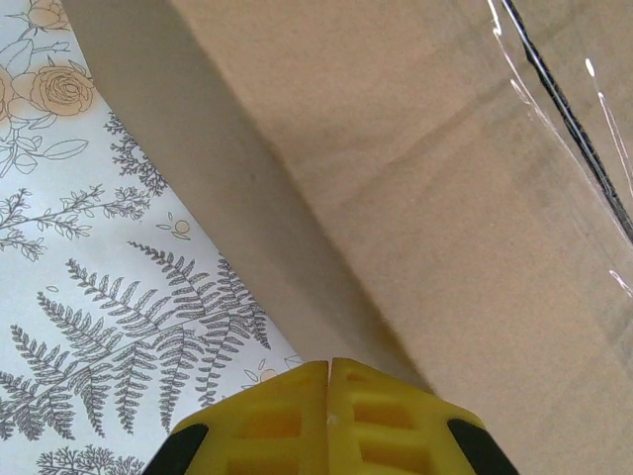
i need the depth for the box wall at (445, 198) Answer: The distance from the camera to the box wall at (445, 198) is 7.8 cm.
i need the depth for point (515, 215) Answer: The distance from the camera to point (515, 215) is 8.4 cm.
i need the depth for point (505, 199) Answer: The distance from the camera to point (505, 199) is 8.3 cm.
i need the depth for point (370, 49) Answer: The distance from the camera to point (370, 49) is 7.4 cm.
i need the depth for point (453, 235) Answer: The distance from the camera to point (453, 235) is 7.8 cm.
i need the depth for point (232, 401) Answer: The distance from the camera to point (232, 401) is 7.2 cm.
